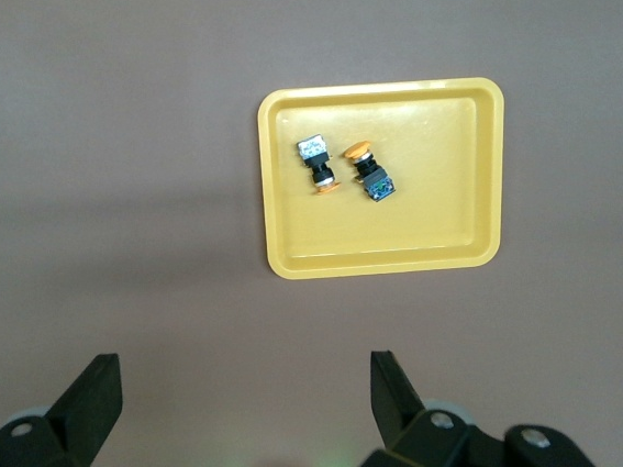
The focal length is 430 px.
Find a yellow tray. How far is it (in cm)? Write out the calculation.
Pixel: (433, 132)
Edge pixels: (263, 186), (501, 171)
Apparent size = √((501 − 263)² + (186 − 171)²) = 238 px
Physical size ≈ 33.6 cm
Depth = focal length × physical size ÷ apparent size = 430 × 33.6 ÷ 238 = 60.7 cm
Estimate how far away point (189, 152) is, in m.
0.60
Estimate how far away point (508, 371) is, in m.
0.67
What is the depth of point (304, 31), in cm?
57.5
